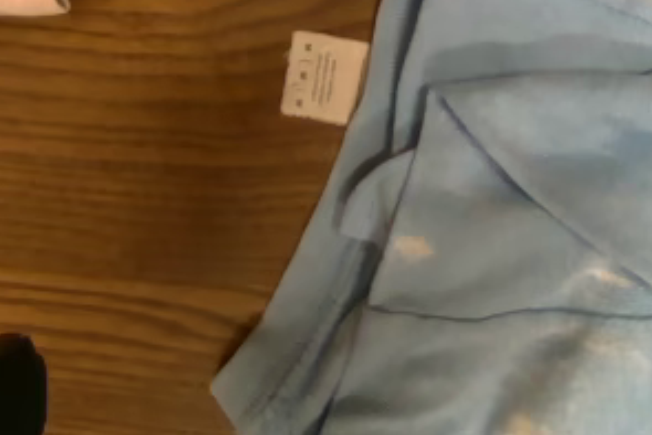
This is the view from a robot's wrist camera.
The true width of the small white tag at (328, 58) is two centimetres.
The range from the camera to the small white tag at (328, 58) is twenty-two centimetres.
